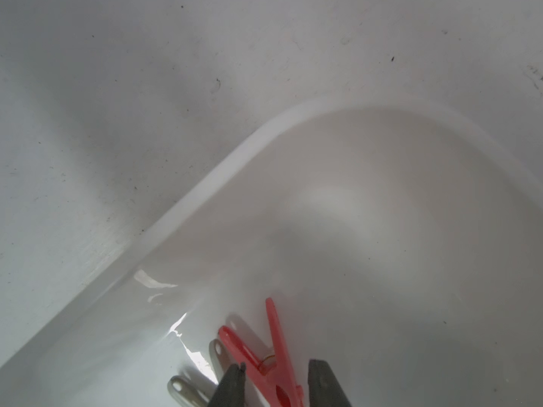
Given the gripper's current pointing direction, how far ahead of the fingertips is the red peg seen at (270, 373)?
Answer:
About 0.022 m, forward only.
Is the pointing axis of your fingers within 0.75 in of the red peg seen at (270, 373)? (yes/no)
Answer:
No
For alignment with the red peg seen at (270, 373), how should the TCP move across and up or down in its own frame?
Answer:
Shift 0.005 m right and 0.034 m down.
